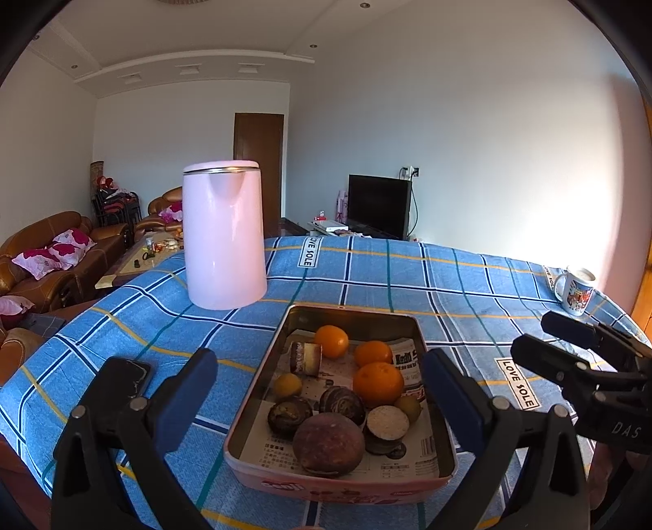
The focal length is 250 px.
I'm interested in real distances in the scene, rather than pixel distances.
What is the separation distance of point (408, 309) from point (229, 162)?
1.116 ft

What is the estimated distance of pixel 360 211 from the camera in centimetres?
213.8

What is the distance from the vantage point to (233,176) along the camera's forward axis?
0.974 feet

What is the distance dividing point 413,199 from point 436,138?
0.505 meters

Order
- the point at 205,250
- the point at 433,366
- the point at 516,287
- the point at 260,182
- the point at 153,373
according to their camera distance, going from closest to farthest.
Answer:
the point at 433,366 < the point at 153,373 < the point at 205,250 < the point at 260,182 < the point at 516,287

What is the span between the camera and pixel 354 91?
2183mm

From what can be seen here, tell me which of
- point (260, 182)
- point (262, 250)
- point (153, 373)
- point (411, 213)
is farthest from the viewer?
point (411, 213)

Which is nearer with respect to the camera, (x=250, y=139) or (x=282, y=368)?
(x=282, y=368)

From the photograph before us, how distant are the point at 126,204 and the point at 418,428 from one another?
4.044m

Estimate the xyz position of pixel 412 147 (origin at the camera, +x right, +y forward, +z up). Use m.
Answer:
(0.665, 1.691, 0.914)

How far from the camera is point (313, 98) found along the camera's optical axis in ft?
9.810

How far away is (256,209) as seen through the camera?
0.355 meters

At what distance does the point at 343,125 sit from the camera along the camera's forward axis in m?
2.471

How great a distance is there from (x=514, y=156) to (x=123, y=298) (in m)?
1.672

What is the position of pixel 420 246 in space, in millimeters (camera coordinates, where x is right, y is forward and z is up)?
(205, 512, 42)

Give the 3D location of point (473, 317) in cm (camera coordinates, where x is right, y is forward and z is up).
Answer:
(24.6, 35.8, -8.3)

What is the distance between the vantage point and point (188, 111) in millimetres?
3067

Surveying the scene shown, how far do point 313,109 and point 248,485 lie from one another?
3.762 meters

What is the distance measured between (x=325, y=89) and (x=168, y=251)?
2734 millimetres

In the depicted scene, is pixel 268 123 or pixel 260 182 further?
pixel 268 123

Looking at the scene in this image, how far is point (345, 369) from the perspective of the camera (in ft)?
0.819

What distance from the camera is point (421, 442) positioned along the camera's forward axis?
16.0cm

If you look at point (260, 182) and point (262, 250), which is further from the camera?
point (262, 250)
